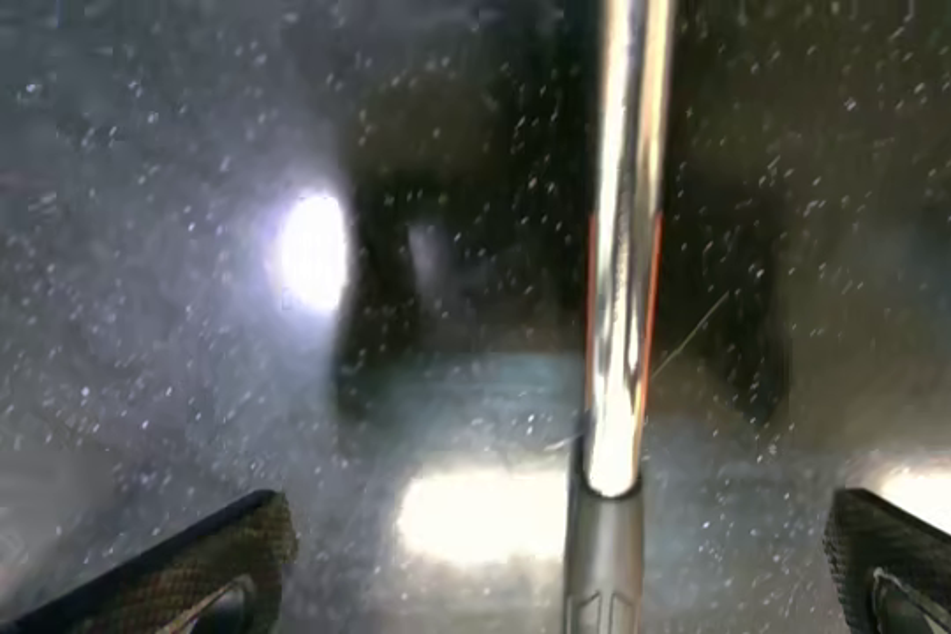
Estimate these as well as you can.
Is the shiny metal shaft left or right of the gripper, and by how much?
Right by 0.3 inches.
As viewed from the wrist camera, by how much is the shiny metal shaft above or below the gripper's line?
Up by 1.7 inches.
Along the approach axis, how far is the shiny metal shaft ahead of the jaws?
About 0.3 inches.
